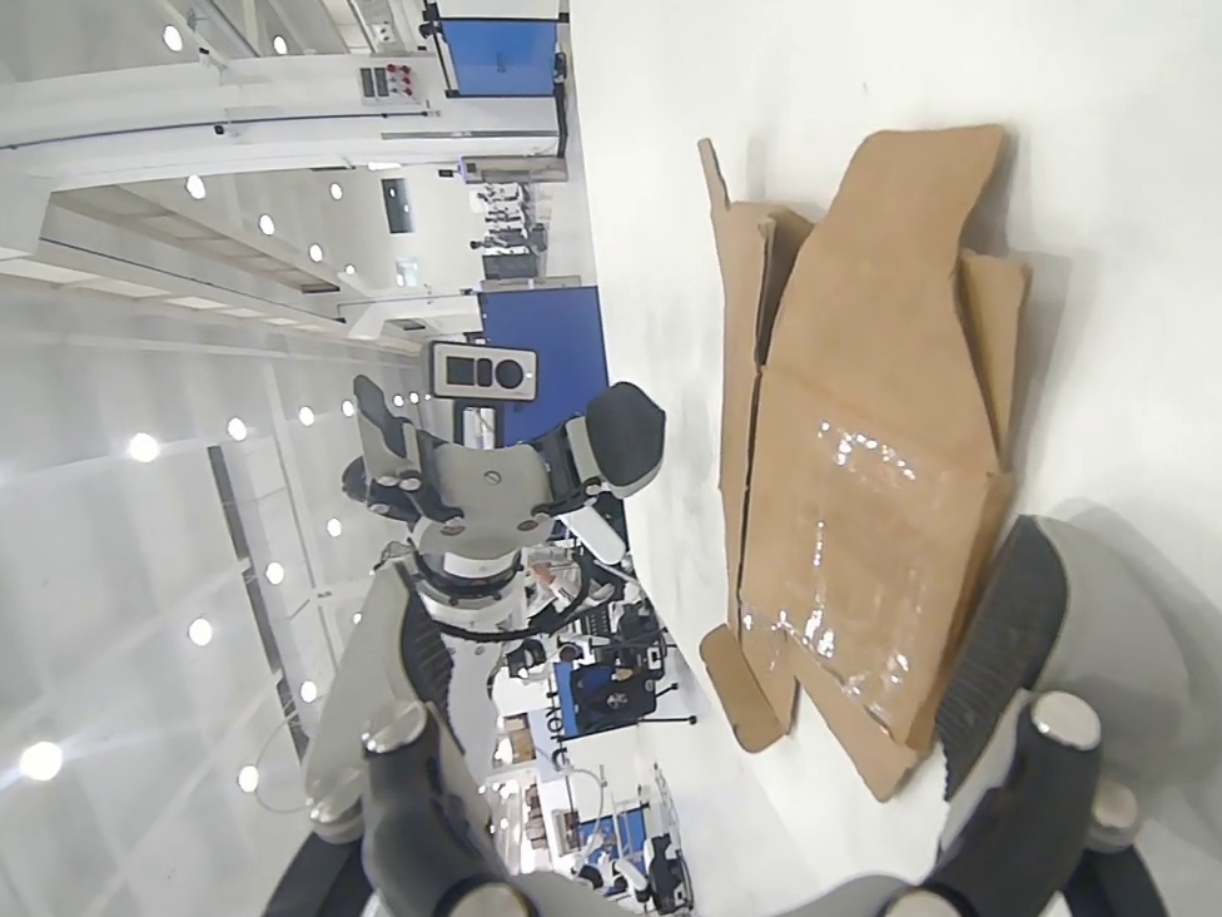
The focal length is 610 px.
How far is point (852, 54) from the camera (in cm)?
15.2
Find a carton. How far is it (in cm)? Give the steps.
Location: (867, 487)
Edges: (864, 142), (865, 782)
Size in pixels = √((865 − 864)² + (782 − 142)²) = 640 px
Physical size ≈ 17.3 cm
Distance = focal length × physical size ÷ size in pixels = 610 × 17.3 ÷ 640 = 16.5 cm
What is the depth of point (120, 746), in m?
3.698
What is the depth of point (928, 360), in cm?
12.8
